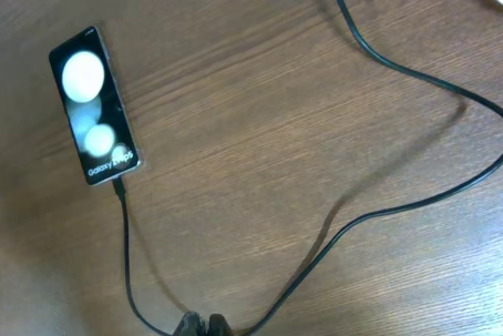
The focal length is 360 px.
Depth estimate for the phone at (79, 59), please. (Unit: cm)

40.0 centimeters

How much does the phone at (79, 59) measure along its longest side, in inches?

6.5 inches

